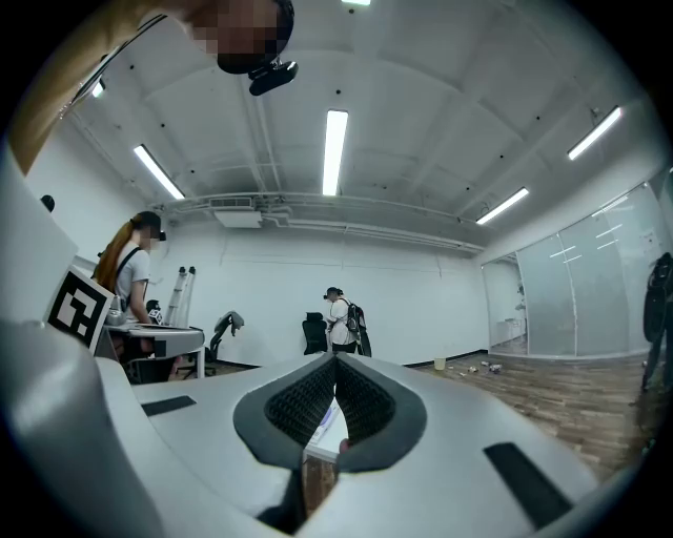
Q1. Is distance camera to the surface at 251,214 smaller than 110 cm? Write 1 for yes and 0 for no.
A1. 0

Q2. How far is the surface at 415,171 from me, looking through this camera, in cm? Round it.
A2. 246 cm

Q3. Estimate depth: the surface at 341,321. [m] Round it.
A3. 2.19 m

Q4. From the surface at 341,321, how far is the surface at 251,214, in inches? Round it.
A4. 92 in

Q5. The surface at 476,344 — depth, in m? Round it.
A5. 3.09 m

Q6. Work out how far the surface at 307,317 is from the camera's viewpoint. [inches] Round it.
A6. 104 in

